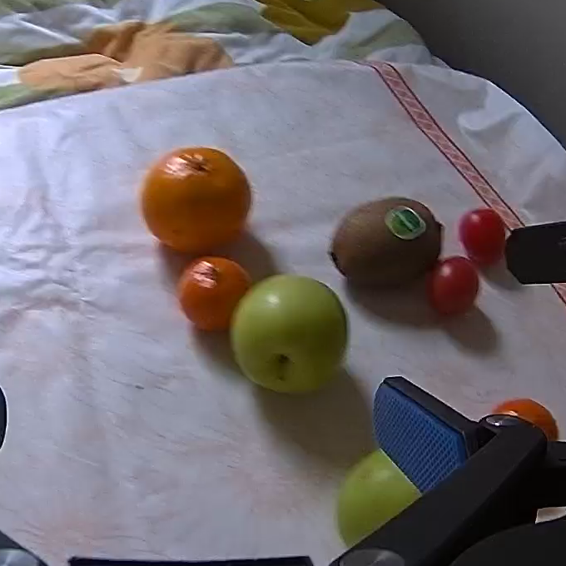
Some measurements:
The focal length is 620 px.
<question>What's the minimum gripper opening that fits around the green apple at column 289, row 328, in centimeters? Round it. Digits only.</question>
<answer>5</answer>
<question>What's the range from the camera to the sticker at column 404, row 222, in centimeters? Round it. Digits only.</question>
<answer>32</answer>
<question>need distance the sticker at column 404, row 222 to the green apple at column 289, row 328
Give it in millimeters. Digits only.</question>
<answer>104</answer>
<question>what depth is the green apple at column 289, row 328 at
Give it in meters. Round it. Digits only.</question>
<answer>0.26</answer>
